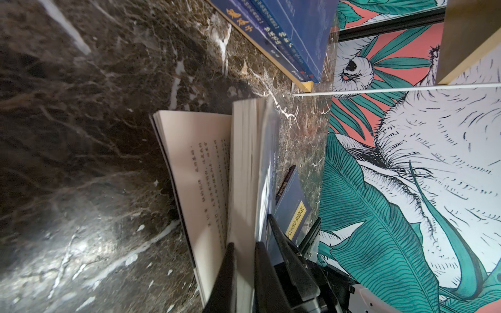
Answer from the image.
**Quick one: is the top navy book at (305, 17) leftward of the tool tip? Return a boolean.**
False

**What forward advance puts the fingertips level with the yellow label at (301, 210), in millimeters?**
249 mm.

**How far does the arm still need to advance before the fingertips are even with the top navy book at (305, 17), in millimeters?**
136 mm.

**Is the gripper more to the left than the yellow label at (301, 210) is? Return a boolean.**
True

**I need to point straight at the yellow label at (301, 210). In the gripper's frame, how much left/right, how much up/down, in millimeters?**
137 mm to the right, then 215 mm down.

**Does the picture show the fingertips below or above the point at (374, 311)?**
Above.

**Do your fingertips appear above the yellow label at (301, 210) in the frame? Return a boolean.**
False.

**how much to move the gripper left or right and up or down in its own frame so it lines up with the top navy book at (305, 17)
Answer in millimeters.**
58 mm to the right, then 118 mm up.

